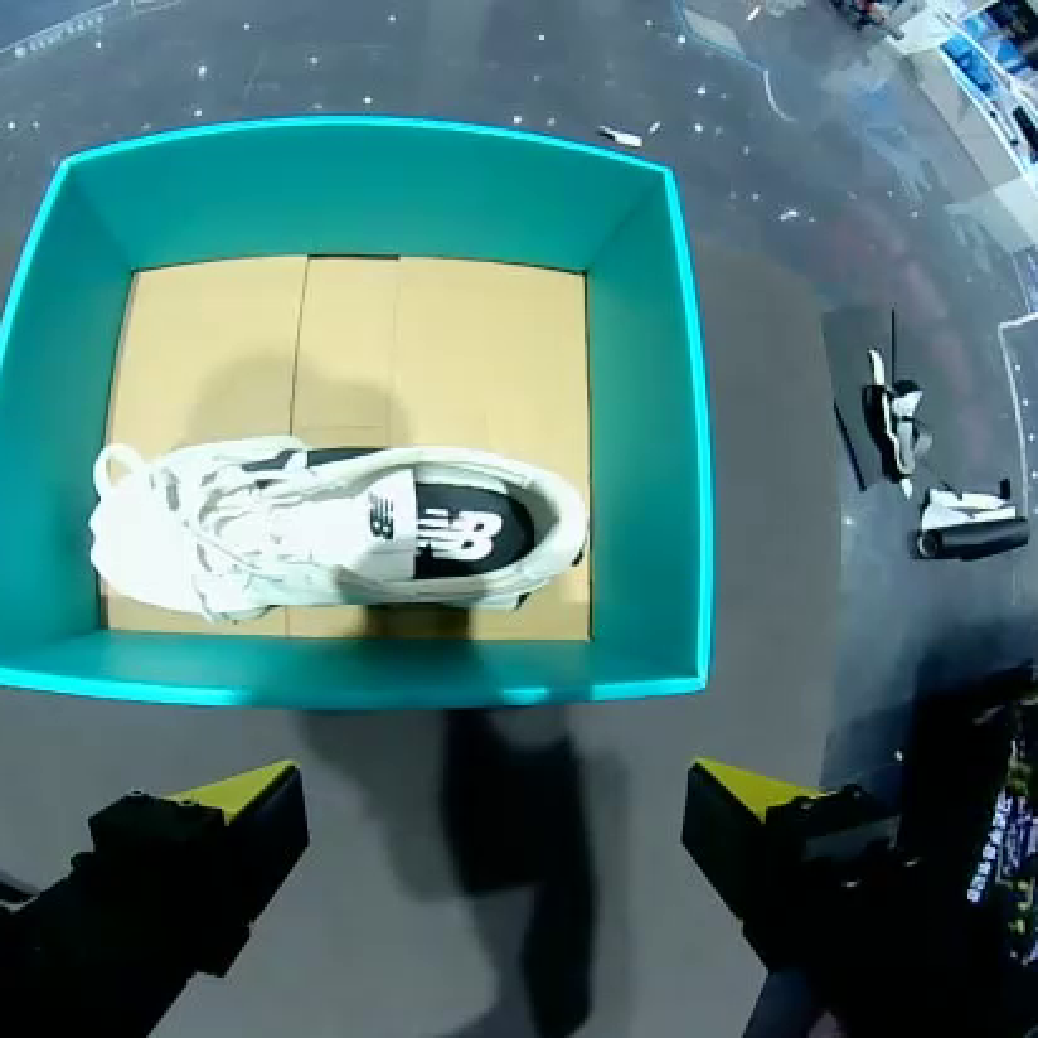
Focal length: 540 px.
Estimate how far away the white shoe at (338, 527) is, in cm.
25.9
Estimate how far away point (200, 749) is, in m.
0.325
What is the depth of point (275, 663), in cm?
25.5
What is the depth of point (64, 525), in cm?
25.3
